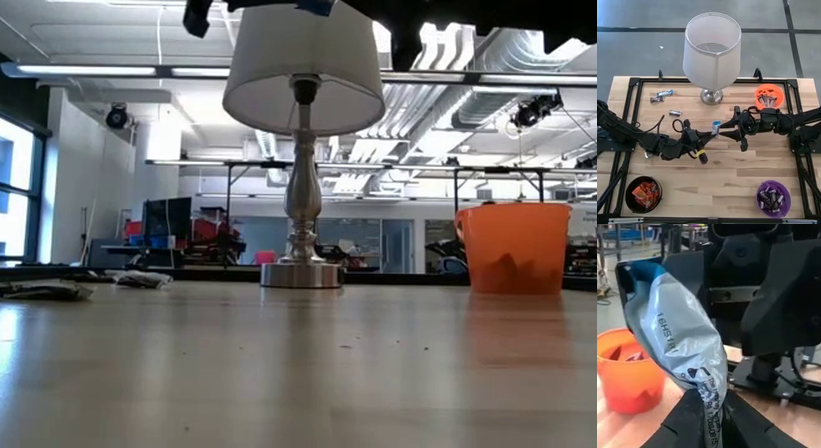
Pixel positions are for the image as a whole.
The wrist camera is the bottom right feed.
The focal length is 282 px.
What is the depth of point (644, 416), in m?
0.507
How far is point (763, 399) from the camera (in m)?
0.561
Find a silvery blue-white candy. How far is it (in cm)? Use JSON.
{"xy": [674, 335], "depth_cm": 10.6}
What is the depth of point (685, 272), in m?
0.167
